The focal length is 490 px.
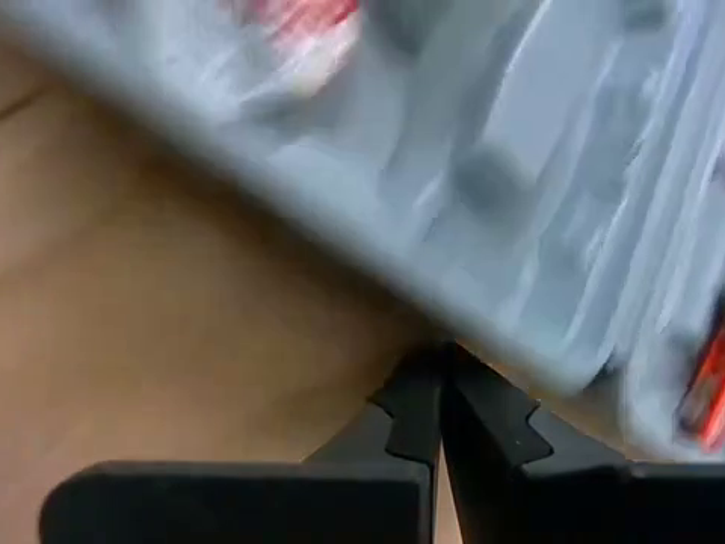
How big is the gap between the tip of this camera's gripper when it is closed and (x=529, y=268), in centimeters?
3.0

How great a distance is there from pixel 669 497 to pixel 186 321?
2.66 inches

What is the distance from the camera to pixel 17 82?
0.067 m

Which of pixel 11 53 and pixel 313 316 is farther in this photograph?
pixel 313 316

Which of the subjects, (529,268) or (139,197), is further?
(529,268)

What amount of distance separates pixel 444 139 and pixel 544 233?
34 millimetres

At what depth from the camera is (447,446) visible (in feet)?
0.286

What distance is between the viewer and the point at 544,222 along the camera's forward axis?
0.112 metres

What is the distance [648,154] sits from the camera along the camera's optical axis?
4.96 inches

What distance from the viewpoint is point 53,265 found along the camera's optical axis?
0.228 feet

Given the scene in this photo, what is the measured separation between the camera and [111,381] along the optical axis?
2.89 inches

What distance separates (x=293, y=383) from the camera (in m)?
0.088

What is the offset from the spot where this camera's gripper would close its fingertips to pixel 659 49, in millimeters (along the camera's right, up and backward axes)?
(66, 81, -21)

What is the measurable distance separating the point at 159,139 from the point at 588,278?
0.316ft

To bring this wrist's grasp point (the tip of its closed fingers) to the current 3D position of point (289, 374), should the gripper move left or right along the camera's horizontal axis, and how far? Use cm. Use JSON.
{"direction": "left", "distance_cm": 2.9}

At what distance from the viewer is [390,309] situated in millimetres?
98

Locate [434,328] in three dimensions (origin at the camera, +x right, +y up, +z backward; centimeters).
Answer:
(1.5, -1.2, -10.3)

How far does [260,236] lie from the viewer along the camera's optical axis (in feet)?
0.277

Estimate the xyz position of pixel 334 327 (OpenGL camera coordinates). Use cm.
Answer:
(-0.5, -1.0, -9.2)

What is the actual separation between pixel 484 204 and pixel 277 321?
5.0cm

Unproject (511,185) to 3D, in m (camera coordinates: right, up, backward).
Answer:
(0.033, 0.019, -0.106)

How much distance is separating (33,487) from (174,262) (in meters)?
0.037

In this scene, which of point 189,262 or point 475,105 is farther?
point 475,105

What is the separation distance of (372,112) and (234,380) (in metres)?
0.054
